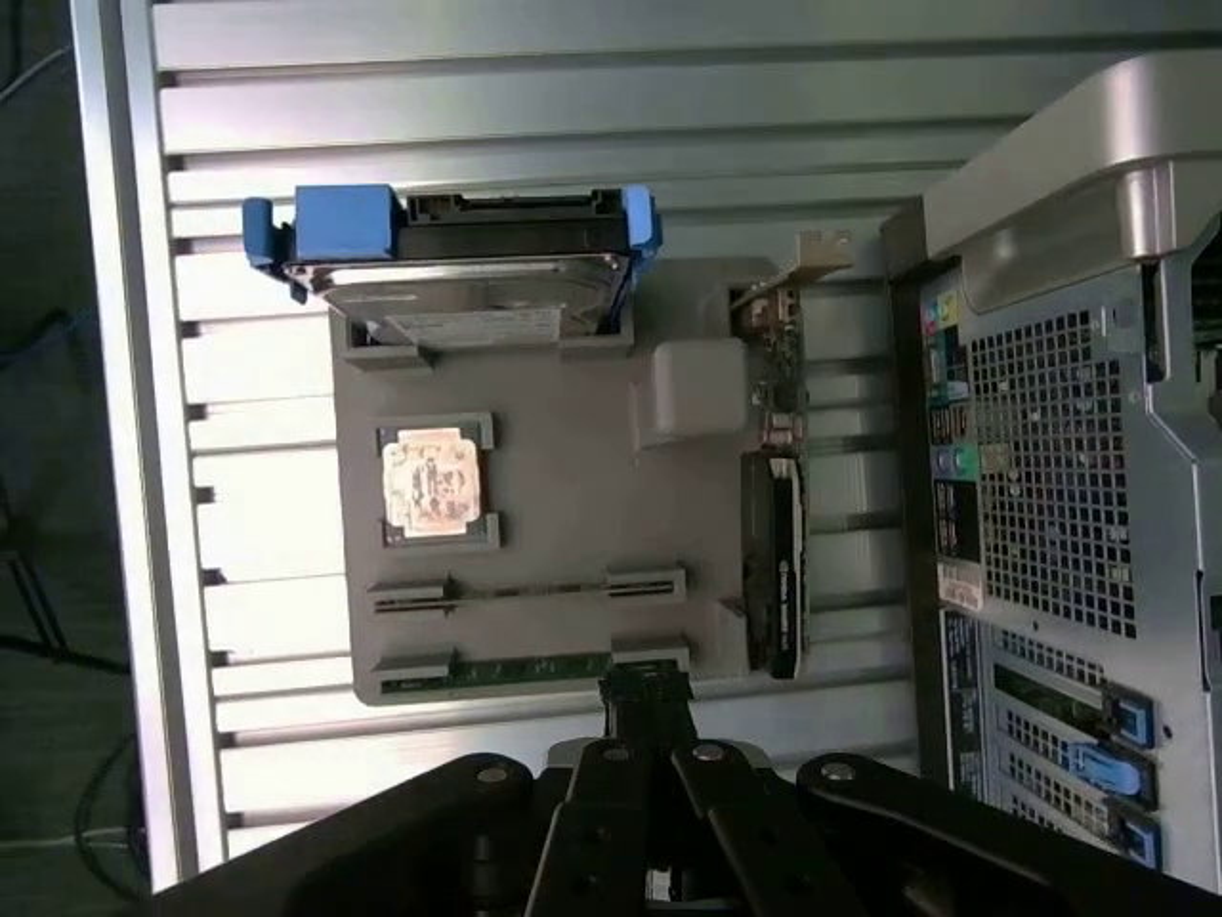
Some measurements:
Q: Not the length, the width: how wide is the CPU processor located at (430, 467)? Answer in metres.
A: 0.045
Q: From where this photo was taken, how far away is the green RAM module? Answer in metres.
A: 0.350
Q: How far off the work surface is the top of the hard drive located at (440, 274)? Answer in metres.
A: 0.164
